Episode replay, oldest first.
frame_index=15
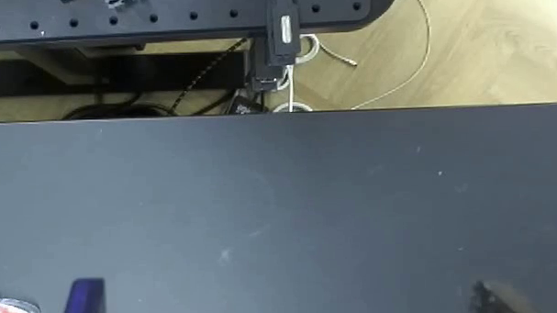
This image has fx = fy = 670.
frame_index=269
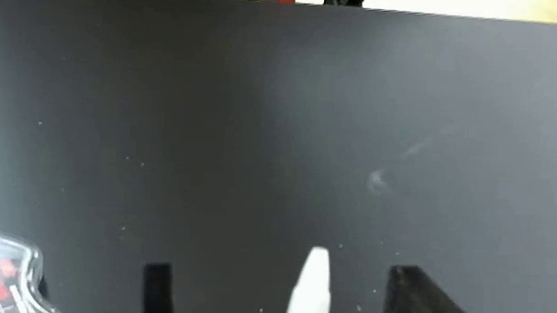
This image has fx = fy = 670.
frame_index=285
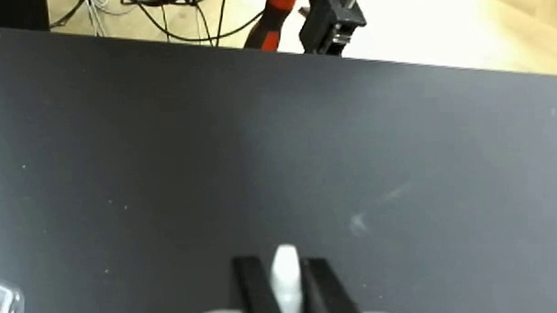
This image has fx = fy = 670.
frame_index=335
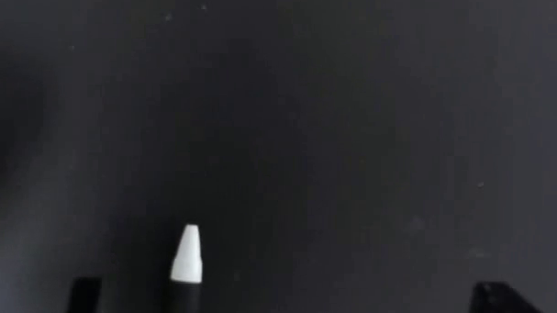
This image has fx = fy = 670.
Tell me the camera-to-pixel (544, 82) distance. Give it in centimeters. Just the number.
27.8

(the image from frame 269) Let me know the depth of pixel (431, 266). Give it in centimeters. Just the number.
32.7

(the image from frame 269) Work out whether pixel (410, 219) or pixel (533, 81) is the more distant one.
pixel (533, 81)

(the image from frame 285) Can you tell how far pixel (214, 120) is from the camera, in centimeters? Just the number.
35.5

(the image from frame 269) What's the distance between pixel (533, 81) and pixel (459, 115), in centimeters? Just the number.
6.6

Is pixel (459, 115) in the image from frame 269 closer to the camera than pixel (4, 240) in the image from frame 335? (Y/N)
N

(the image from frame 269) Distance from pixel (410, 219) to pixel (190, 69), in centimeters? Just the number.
13.2

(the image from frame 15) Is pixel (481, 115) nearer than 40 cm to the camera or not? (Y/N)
N

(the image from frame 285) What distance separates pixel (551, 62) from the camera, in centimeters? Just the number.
200.4

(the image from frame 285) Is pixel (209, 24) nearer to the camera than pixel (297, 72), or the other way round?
pixel (297, 72)

